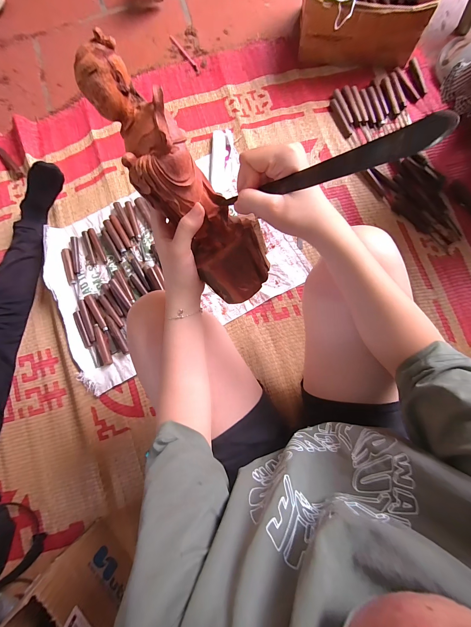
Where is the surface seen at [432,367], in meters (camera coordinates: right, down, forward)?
(0.207, 0.057, 0.272)

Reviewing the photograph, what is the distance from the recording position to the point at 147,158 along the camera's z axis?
0.236 metres

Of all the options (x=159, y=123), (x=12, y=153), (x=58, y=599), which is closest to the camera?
(x=159, y=123)

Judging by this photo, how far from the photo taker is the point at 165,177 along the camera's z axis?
24.1 cm

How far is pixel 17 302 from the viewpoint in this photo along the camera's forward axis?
70.0 centimetres

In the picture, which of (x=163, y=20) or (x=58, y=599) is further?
(x=163, y=20)

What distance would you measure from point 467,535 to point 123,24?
141.0cm

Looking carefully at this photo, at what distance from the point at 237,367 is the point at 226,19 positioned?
1.114 meters

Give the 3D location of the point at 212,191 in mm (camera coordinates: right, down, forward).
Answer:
(-25, -131, 276)

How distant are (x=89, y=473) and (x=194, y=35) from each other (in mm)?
1342

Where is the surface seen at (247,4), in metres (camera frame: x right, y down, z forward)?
(0.039, -0.987, 0.826)

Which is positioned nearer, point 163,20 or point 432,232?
point 432,232

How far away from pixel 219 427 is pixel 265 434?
0.087 m

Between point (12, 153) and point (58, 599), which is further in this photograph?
point (12, 153)

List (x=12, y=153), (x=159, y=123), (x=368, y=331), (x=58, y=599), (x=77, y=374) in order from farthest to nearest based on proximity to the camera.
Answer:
1. (x=12, y=153)
2. (x=77, y=374)
3. (x=58, y=599)
4. (x=368, y=331)
5. (x=159, y=123)

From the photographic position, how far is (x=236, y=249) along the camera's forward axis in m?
0.287

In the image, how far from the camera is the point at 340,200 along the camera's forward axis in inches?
28.73

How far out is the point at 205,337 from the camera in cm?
35.8

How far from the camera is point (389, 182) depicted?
2.340 feet

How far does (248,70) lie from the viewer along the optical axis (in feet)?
2.592

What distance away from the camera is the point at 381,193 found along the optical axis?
713mm

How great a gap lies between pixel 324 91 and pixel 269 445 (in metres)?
0.957

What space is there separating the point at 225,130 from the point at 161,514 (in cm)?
89.1
